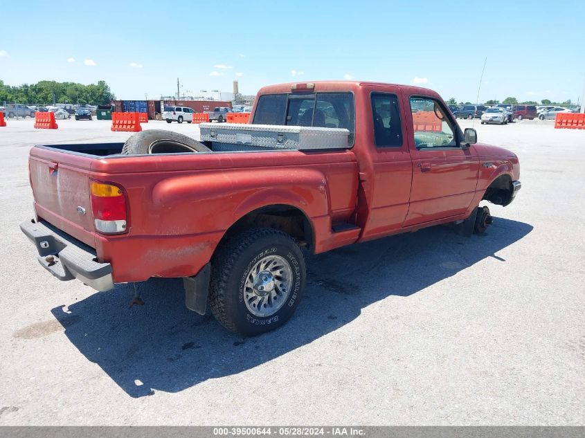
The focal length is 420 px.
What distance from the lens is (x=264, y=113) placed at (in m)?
5.17

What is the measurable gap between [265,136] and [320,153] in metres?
0.66

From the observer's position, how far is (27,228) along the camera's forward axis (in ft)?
11.5

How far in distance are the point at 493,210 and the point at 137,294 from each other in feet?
23.1

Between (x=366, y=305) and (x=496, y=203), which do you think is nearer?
(x=366, y=305)

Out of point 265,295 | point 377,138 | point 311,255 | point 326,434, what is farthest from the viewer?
point 311,255

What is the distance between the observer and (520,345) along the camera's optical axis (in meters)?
3.36

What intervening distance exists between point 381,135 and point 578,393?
2623 mm

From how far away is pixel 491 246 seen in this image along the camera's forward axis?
586cm

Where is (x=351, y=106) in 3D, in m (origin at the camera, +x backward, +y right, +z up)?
(-4.16, 0.58, 1.10)

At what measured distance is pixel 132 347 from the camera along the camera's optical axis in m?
3.26

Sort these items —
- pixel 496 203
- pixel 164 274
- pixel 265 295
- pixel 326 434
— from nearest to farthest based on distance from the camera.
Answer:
pixel 326 434, pixel 164 274, pixel 265 295, pixel 496 203

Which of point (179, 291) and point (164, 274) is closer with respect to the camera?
point (164, 274)

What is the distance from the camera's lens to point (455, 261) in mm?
5273

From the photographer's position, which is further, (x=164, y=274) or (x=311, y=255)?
(x=311, y=255)

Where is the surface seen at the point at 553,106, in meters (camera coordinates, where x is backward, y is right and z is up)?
(-53.41, 32.94, 14.16)

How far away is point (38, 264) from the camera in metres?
4.76

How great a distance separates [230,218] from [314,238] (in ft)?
3.00

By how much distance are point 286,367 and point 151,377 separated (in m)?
0.93

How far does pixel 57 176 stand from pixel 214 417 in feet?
6.83

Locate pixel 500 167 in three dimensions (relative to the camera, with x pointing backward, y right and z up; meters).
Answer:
(-5.85, 2.87, 0.71)

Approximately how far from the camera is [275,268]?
353 cm

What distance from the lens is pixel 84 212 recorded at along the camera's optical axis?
2.81 meters
